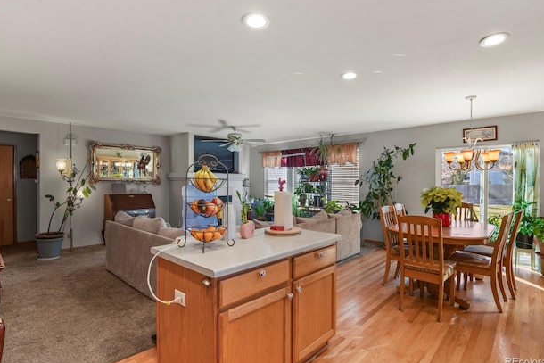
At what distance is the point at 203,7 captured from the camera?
1829 mm

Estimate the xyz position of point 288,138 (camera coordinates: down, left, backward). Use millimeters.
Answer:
(-1061, -412, -7234)

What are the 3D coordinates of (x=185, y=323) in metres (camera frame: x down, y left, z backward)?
(0.79, 0.48, -1.65)

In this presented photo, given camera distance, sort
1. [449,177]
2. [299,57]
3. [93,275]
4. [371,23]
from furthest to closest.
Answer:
[449,177] → [93,275] → [299,57] → [371,23]

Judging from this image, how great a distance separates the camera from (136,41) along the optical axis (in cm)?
228

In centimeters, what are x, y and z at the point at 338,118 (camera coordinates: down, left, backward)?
(-106, -111, -488)

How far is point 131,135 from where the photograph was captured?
653 centimetres

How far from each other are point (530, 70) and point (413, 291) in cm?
258

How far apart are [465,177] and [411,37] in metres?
3.98

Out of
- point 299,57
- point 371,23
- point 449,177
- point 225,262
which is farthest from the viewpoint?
point 449,177

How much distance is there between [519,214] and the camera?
3.01 m

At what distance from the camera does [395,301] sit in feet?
10.4

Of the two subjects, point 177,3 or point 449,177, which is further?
point 449,177

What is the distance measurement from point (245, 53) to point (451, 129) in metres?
4.37

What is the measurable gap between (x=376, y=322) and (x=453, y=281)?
923 millimetres

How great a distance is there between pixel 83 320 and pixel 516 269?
18.2ft

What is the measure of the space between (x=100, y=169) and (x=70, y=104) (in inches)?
83.4

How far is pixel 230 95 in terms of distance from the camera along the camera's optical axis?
366 centimetres

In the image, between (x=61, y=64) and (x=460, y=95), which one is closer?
(x=61, y=64)

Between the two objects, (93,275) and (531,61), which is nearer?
(531,61)

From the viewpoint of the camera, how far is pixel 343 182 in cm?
675

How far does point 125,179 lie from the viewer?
6357mm

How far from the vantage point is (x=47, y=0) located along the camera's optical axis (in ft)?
5.83
